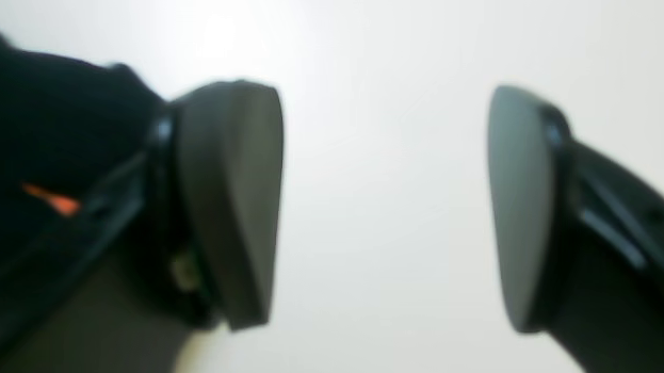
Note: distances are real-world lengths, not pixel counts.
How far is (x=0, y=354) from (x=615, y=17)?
331mm

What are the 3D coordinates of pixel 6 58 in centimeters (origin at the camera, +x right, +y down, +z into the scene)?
(-13.1, -5.2, 24.7)

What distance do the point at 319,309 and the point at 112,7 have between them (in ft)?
0.550

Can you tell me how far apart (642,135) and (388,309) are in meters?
0.160

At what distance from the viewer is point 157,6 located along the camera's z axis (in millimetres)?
280

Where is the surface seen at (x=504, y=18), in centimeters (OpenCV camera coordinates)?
(9.2, -8.9, 30.0)

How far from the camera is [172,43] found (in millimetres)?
274

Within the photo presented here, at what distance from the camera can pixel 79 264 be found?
0.075 metres

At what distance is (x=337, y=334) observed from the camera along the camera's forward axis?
0.236 meters

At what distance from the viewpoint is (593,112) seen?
28.5 centimetres

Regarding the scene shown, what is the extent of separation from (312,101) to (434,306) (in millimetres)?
107

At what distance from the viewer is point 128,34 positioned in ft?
0.896

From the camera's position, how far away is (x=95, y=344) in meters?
0.075

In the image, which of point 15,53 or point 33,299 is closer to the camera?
point 33,299

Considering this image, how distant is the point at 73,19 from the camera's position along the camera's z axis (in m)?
0.272

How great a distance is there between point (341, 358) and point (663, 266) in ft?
0.592

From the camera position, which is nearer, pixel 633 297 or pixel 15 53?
pixel 633 297

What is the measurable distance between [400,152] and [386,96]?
30 millimetres

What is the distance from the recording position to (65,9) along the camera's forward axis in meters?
0.274

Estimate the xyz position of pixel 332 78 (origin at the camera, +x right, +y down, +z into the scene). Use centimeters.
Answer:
(0.1, -5.1, 27.7)
